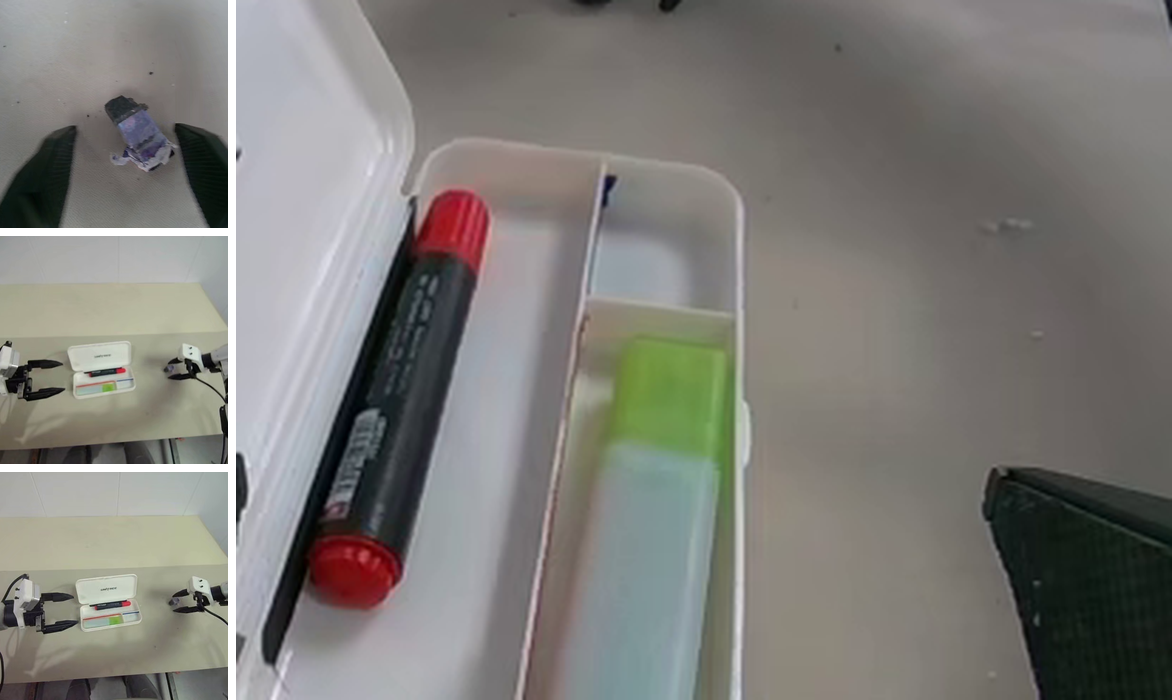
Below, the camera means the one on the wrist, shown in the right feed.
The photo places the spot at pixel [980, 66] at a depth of 0.397 metres.
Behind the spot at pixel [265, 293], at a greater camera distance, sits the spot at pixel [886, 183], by 0.118 metres.
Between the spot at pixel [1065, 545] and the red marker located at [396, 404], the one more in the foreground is the spot at pixel [1065, 545].
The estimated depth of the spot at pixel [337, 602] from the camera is 0.199 metres.
